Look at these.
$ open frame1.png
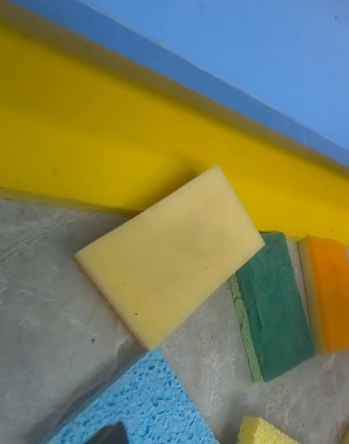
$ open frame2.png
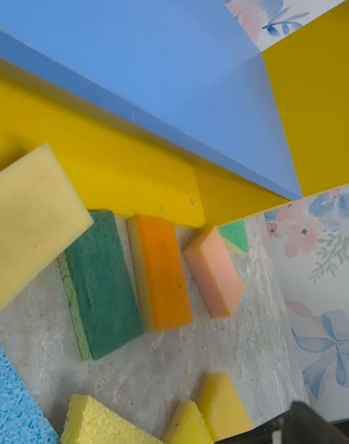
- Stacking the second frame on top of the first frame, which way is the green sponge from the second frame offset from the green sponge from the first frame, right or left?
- left
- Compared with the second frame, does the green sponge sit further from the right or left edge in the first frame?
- left
